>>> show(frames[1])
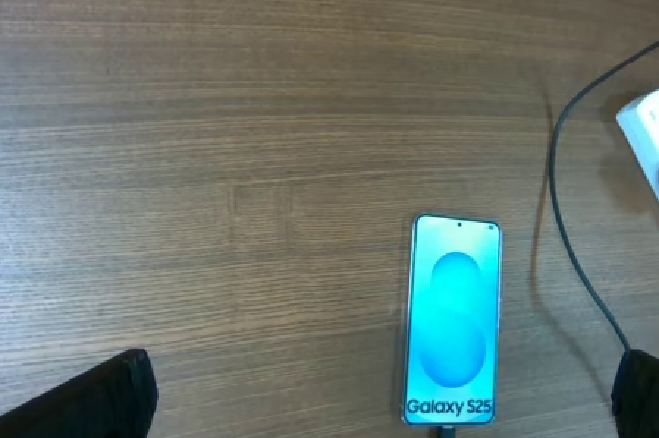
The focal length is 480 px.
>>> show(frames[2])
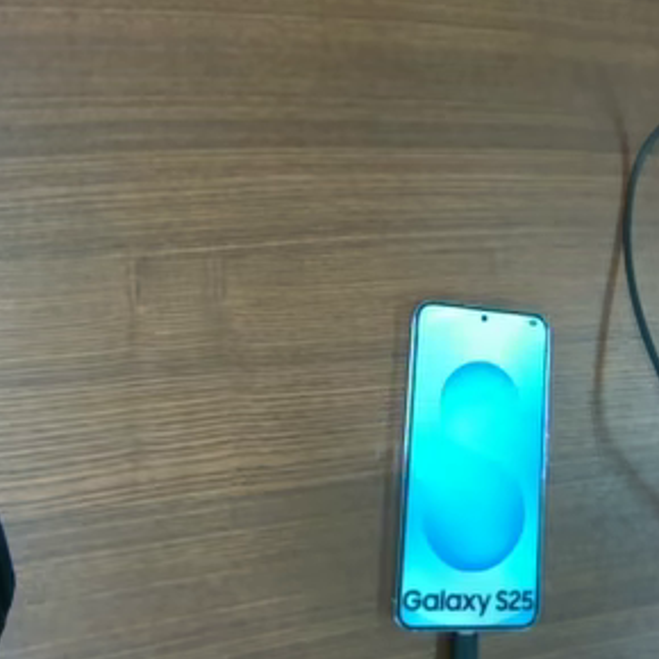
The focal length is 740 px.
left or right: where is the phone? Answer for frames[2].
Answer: Right.
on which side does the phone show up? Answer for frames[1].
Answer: Right.
